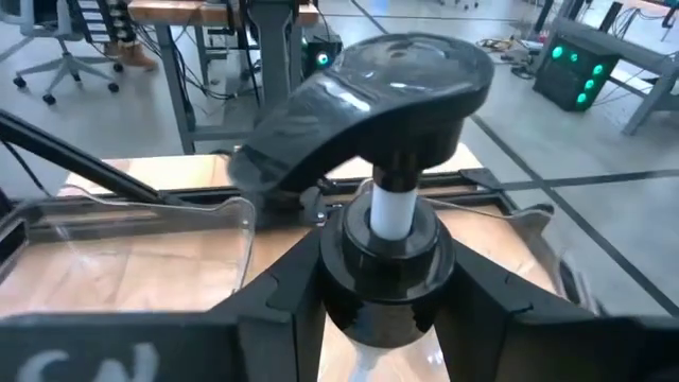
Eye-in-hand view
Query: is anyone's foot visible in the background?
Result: Yes, at the top left.
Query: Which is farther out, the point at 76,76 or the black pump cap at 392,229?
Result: The farther one is the point at 76,76.
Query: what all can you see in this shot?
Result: A black pump top, dark gripper jaws, clear plastic bins, workbenches, an office chair and computer towers with green lights.
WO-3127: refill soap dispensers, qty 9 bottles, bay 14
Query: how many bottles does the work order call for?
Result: 9 bottles
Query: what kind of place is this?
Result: It looks like a workshop or lab with wood-topped benches on a smooth grey floor.
